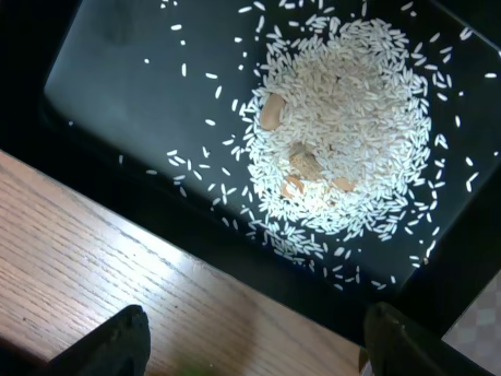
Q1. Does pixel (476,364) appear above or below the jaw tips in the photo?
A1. Below

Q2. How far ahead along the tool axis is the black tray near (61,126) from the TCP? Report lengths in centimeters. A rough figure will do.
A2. 13 cm

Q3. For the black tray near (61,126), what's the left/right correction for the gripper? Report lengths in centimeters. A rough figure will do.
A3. Left by 11 cm

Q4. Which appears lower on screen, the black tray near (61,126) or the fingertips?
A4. The fingertips

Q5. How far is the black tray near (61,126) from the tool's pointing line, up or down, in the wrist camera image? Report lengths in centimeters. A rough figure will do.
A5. Up by 2 cm

